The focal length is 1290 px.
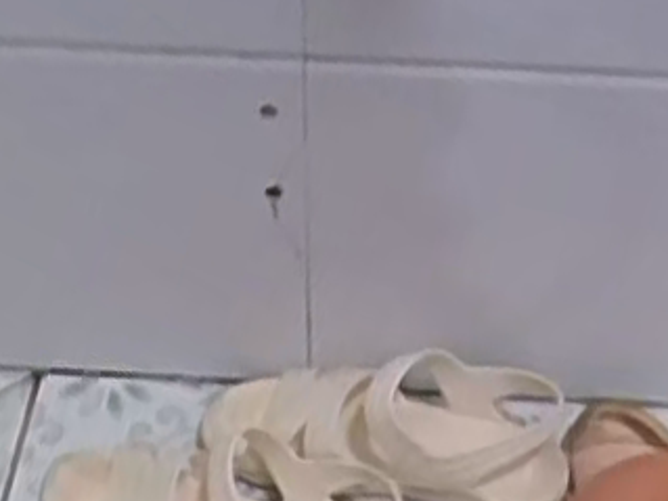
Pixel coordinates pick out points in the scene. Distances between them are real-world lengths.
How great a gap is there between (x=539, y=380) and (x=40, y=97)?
1.278ft

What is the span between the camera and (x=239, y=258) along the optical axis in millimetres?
877

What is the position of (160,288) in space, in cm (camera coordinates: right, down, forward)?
(-12.3, 2.7, 91.9)

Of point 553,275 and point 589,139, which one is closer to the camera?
point 589,139

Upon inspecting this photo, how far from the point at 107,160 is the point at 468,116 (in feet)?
0.779

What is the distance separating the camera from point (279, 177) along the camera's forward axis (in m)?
0.810

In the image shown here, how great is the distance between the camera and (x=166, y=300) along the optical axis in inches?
36.46

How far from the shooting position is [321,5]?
715mm

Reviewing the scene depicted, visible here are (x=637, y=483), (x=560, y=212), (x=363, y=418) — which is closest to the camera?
(x=637, y=483)

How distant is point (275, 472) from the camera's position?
850 mm

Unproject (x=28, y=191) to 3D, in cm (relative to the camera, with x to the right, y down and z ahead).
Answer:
(-20.7, -4.0, 87.6)

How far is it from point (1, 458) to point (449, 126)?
0.411 m

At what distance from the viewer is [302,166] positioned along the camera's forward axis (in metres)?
0.804

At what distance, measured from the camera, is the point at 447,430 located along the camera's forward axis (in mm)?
925

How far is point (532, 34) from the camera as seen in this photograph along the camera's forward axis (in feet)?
2.381

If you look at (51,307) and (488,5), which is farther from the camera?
(51,307)

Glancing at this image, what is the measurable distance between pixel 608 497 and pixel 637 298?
0.432m

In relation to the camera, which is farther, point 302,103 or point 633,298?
point 633,298

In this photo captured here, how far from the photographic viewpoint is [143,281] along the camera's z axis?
917 mm

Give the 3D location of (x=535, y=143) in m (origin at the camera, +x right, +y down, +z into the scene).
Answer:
(0.121, -0.065, 0.777)

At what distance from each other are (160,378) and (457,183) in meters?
0.298

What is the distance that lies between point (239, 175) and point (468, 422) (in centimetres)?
25.3

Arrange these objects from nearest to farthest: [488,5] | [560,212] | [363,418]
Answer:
[488,5] < [560,212] < [363,418]
